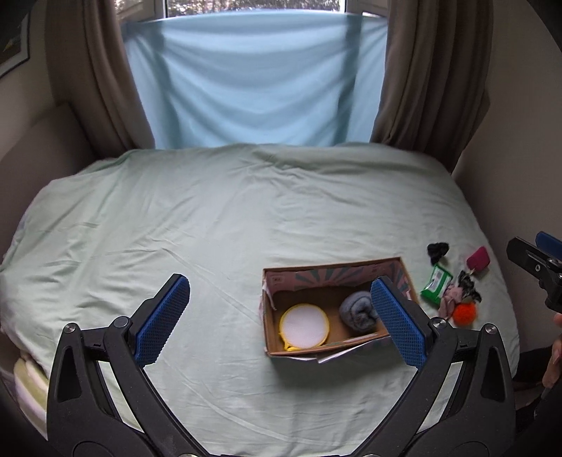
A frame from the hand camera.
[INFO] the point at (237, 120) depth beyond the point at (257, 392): 0.684 meters.
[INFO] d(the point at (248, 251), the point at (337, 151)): 0.518 meters.
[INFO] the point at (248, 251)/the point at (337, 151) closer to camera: The point at (248, 251).
